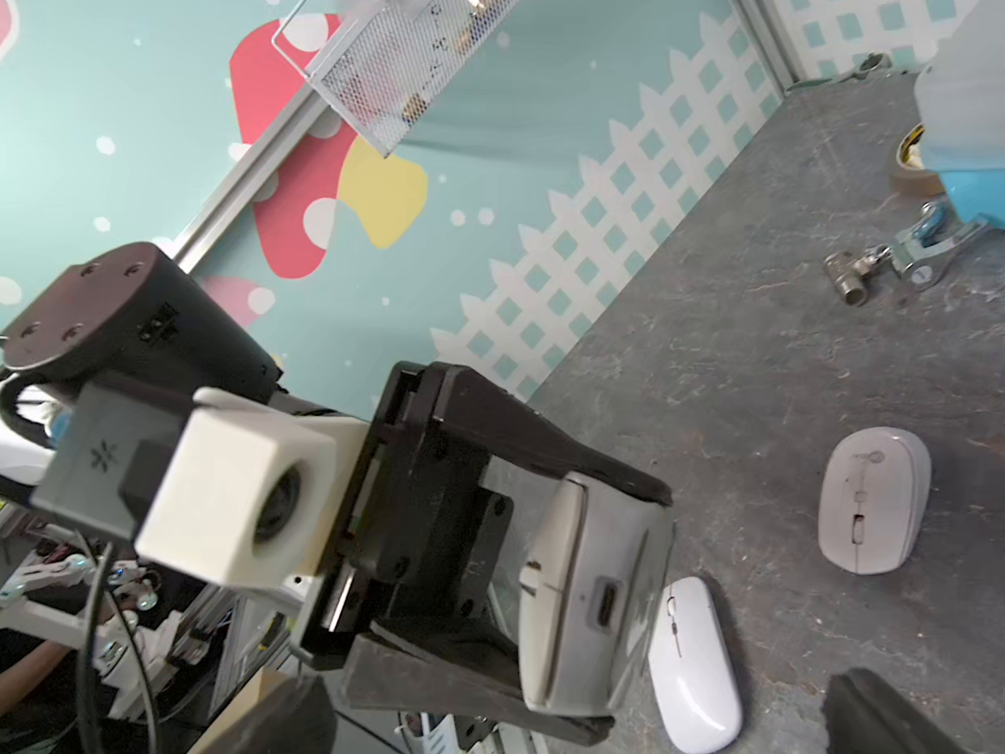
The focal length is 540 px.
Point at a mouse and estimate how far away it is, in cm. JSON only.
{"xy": [689, 655], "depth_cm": 37.2}
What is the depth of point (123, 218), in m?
0.581
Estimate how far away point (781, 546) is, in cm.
39.9
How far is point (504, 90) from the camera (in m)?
0.675
